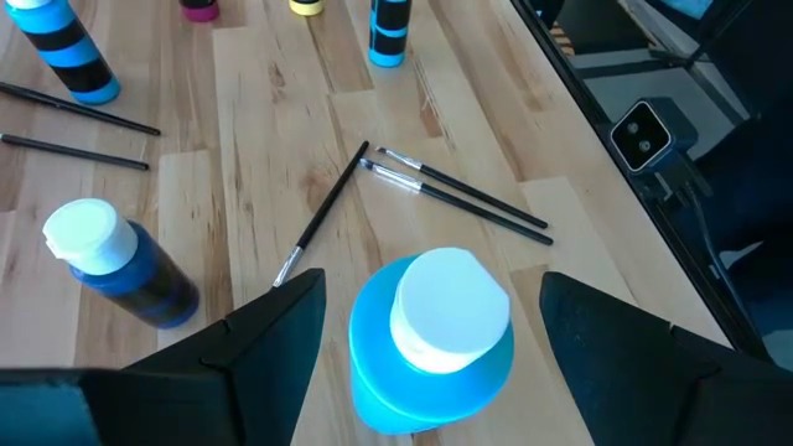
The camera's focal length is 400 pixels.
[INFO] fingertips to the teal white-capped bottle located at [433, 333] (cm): 2
